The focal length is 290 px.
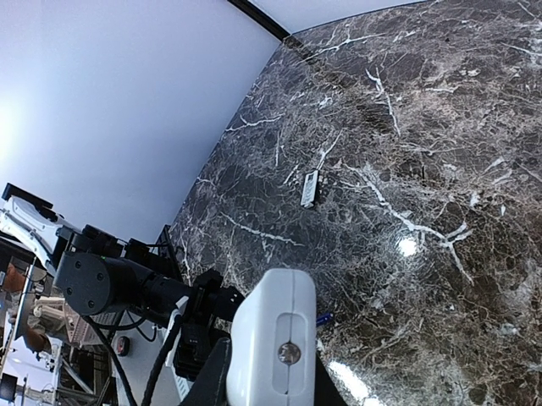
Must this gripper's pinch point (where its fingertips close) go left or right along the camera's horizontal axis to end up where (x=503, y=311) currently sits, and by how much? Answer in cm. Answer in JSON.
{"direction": "right", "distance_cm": 18.8}

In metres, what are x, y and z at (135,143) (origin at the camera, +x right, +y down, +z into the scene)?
(-0.365, -0.174, 0.769)

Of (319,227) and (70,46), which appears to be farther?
(70,46)

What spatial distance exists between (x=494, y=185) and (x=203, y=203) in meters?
0.621

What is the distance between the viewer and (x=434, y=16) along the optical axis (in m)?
0.335

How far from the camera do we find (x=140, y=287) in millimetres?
286

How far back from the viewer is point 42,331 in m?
1.107

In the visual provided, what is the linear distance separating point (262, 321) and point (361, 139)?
35.6cm

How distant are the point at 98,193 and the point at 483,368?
913 millimetres

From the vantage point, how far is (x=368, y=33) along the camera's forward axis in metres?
0.455

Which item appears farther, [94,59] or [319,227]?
[94,59]

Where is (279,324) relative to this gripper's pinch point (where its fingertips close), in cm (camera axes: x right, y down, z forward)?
(0.3, -2.4, -3.0)

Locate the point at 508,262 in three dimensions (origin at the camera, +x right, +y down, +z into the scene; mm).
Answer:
(199, 48, 174)

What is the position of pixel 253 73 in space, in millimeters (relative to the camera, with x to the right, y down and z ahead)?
(-29, -405, 838)

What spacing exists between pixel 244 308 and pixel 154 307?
0.819 ft

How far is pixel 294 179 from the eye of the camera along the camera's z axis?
45.6 cm

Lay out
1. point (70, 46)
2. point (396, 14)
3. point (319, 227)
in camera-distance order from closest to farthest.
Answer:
point (319, 227)
point (396, 14)
point (70, 46)

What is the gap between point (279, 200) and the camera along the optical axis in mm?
464

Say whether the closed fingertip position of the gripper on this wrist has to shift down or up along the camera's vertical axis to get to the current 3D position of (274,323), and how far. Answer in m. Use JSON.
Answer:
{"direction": "up", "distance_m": 0.024}

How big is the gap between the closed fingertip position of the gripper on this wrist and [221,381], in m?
0.035

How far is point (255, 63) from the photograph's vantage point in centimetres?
83.3

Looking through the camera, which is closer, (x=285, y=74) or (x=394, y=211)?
(x=394, y=211)

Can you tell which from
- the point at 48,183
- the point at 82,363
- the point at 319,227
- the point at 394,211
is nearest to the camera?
the point at 394,211

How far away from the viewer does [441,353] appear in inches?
7.40

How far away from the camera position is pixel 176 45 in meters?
0.725

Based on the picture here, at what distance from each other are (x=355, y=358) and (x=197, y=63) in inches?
32.06

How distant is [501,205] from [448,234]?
58 millimetres
